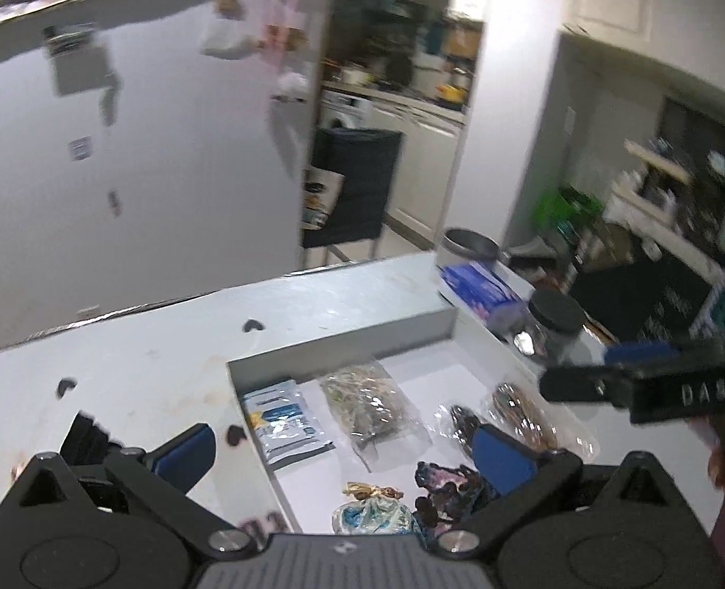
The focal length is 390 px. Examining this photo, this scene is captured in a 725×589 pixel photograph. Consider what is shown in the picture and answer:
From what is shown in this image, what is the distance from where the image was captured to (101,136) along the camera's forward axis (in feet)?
2.617

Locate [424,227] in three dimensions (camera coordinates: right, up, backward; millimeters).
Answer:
(394, 429, -2451)

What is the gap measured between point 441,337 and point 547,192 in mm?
1684

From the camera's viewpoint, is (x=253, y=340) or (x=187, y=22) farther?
(x=187, y=22)

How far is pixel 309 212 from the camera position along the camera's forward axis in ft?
4.529

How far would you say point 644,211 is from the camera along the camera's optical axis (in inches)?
51.50

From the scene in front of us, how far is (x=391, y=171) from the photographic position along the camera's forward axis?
1.498 meters

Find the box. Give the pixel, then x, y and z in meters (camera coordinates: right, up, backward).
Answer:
[362, 345], at (0.000, -0.062, -0.469)

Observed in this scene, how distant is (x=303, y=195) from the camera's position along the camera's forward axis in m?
1.277

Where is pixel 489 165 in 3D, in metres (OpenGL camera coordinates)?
(0.658, 0.681, -1.874)

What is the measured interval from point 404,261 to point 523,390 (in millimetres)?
352

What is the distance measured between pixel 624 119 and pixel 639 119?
3.70 inches

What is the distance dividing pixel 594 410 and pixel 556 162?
66.96 inches

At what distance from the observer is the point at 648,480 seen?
6.9 centimetres

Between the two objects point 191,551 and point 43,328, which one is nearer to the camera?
point 191,551

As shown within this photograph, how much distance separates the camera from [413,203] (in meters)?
2.489

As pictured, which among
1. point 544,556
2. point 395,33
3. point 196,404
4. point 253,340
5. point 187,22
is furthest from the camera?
point 395,33

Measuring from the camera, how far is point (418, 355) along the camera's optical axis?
50.6 centimetres
